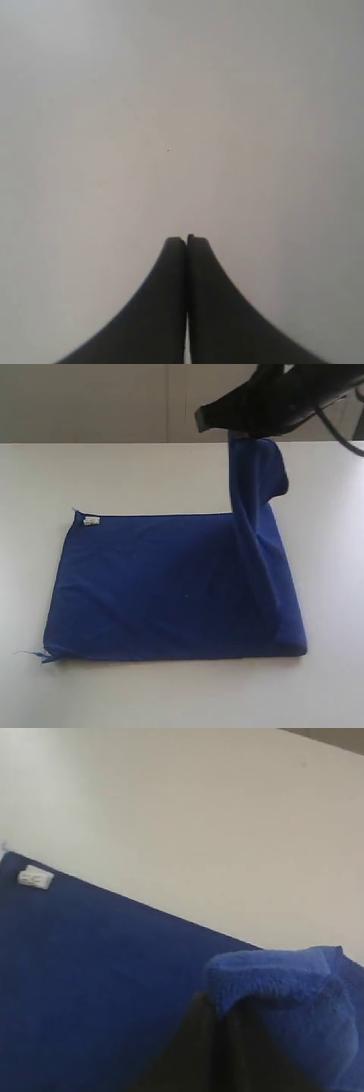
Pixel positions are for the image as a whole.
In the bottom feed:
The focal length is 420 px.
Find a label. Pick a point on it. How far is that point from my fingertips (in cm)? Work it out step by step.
Where the fingertips would meet: pixel (215, 1030), depth ≈ 12.0 cm
Label: pixel (35, 879), depth ≈ 40.8 cm
Ahead = object depth - fingertip depth = 40.8 - 12.0 = 28.8 cm
Right of the fingertips ≈ -17.5 cm
Down from the fingertips ≈ -7.0 cm
Distance = √(ahead² + right² + down²) = √(28.8² + (-17.5)² + (-7.0)²) = 34.4 cm
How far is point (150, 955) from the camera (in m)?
0.38
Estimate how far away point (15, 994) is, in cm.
35.8
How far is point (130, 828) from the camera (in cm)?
43.6
